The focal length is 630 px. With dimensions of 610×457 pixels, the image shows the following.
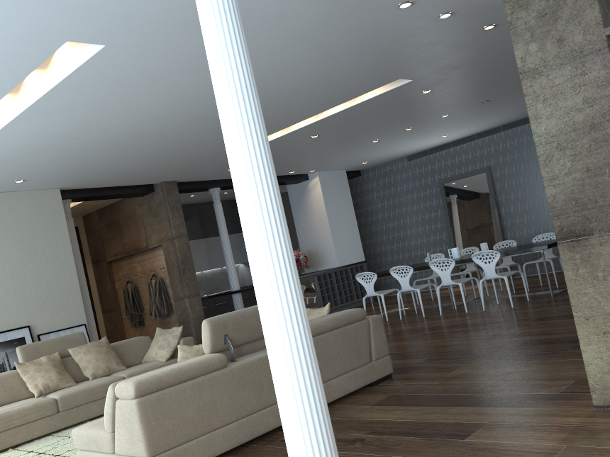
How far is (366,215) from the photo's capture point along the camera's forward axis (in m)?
14.9

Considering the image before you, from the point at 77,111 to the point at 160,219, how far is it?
4.93 m

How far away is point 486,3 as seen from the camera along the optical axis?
5.31m

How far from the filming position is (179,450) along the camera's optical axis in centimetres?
400

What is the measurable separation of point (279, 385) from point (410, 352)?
15.4ft

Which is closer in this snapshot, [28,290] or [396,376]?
[396,376]

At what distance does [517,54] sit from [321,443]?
2.64m

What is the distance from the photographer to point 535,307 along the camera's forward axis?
8.07 m

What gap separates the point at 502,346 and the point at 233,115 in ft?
14.9

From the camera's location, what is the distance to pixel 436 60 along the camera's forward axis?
6.71m

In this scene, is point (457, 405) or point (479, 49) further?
point (479, 49)

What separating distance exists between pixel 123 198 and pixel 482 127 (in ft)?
22.2

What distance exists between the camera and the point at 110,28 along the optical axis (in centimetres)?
424

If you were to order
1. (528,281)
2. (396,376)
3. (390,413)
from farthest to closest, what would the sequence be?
(528,281) > (396,376) > (390,413)

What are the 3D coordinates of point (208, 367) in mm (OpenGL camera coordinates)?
(-661, -949, -4276)

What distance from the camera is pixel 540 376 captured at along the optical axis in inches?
182

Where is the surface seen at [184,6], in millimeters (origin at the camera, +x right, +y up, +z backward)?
(-787, 1448, -4137)

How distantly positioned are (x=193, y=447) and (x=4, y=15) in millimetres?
2899

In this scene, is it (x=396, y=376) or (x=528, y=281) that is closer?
(x=396, y=376)

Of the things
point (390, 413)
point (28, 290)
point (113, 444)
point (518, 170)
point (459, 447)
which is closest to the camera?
point (459, 447)

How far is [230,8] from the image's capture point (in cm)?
237

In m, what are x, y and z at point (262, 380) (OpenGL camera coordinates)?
(-0.31, -1.12, -4.58)

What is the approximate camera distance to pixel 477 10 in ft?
17.8
